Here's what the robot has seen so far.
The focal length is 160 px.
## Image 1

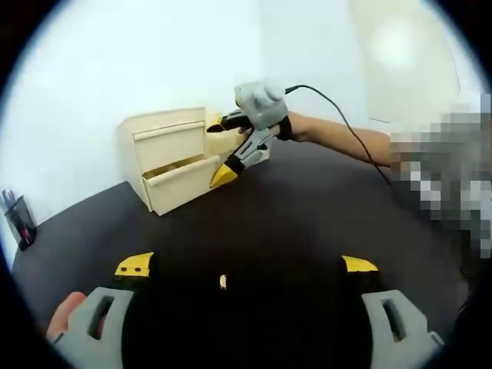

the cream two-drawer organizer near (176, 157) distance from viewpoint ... 9.4in
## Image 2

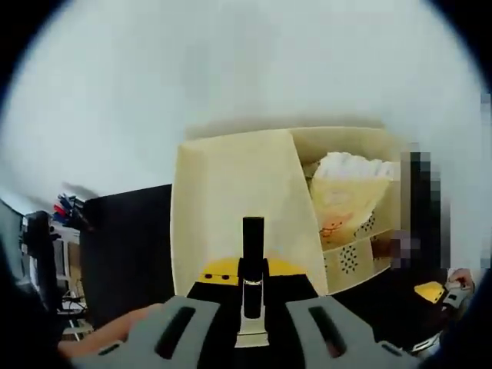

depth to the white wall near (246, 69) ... 5.6in
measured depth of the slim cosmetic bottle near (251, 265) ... 3.9in
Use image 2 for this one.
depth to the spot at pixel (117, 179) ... 10.4in
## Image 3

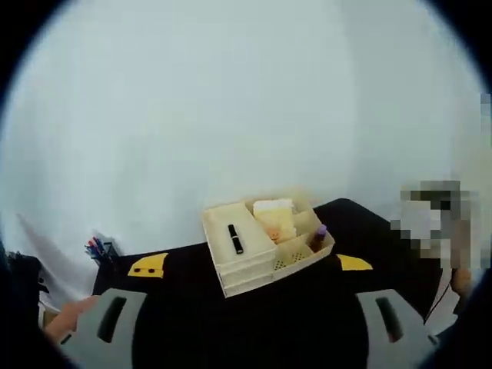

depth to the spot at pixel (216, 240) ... 13.8in
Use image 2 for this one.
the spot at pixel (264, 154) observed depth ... 6.6in
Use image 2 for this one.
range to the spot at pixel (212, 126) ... 8.3in
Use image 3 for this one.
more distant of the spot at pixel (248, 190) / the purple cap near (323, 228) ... the spot at pixel (248, 190)
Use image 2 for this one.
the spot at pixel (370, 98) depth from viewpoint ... 6.9in
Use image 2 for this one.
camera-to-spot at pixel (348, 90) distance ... 6.6in
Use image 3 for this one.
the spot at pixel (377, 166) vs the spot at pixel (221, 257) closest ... the spot at pixel (221, 257)
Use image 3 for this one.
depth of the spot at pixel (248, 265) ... 12.1in
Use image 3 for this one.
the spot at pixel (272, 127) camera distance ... 18.6in
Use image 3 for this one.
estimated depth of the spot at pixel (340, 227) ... 22.1in
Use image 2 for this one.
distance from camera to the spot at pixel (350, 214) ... 7.2in
